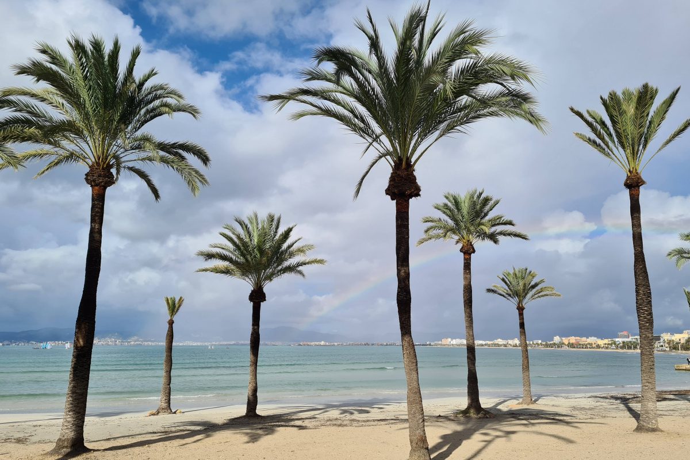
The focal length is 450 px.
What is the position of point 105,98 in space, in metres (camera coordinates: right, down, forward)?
(-6.76, -3.71, 12.66)

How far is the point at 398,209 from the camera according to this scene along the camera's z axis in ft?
36.1

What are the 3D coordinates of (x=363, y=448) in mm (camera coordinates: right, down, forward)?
(497, 5806, 11930)

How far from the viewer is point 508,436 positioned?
13.3 metres

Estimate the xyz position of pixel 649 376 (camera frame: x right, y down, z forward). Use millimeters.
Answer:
(9719, 4671, 14312)

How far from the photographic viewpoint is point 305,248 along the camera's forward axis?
21.8m

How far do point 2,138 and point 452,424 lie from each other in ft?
55.2

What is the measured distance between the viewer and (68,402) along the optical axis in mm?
11781

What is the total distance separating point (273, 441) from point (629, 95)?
1606 centimetres

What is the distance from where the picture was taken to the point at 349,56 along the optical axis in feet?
35.7

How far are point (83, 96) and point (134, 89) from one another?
1.37 metres

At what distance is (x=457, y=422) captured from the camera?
16266 mm

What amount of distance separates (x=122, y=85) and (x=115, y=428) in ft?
42.7

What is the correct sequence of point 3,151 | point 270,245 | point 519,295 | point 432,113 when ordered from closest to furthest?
point 432,113
point 3,151
point 270,245
point 519,295

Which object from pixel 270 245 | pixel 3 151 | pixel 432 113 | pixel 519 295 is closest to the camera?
pixel 432 113

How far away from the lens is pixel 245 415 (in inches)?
777

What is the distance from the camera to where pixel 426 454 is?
31.4 ft

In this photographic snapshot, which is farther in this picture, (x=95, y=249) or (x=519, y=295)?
(x=519, y=295)

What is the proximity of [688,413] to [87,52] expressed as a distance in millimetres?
25003

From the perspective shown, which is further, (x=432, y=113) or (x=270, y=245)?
(x=270, y=245)

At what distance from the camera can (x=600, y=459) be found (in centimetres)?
1037

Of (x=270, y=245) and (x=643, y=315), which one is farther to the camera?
(x=270, y=245)

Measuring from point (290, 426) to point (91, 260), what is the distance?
8754mm
